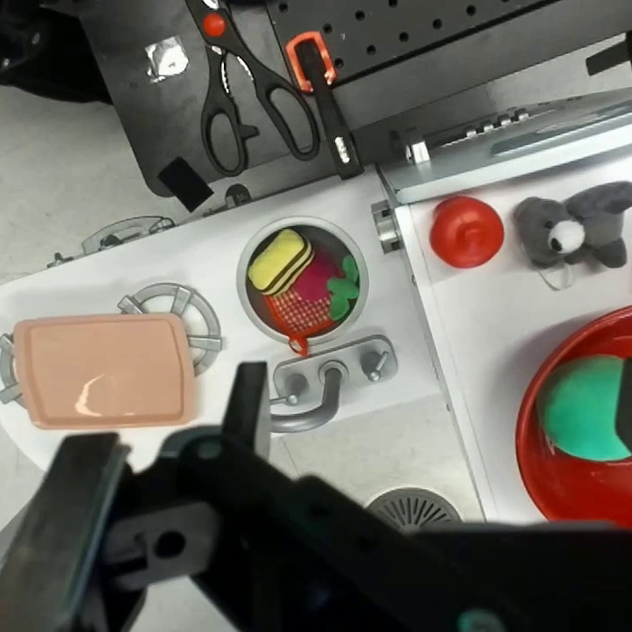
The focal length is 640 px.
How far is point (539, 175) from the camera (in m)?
0.38
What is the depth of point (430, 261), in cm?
40.3
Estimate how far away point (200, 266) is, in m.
0.80
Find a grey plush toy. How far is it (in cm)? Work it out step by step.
Location: (571, 229)
Edge pixels: (518, 224), (622, 224)
Size in pixels = 622 - 518 = 104 px
Real size: about 5.7 cm
Distance = focal length * real size / size in pixels = 640 * 5.7 / 104 = 35.1 cm
